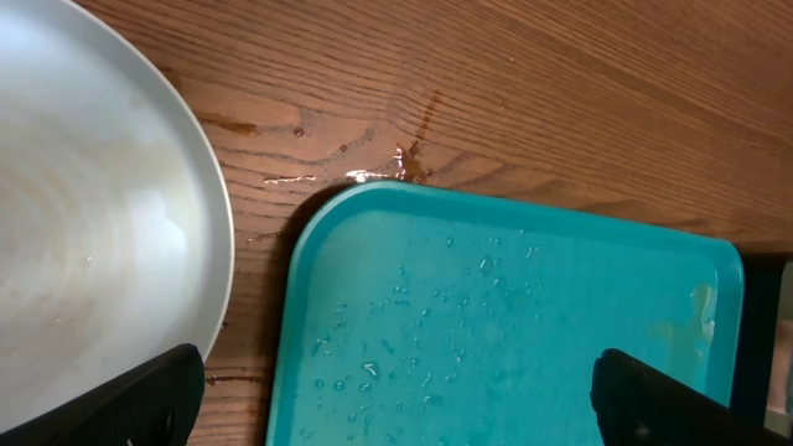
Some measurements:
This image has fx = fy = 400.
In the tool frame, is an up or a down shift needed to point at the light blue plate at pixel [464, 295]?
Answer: Down.
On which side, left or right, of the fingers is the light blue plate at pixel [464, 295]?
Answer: Right.
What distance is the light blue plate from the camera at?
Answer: 24.5 cm.
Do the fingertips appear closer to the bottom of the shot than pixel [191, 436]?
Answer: No.
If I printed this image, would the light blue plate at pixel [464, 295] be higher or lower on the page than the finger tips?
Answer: Higher.
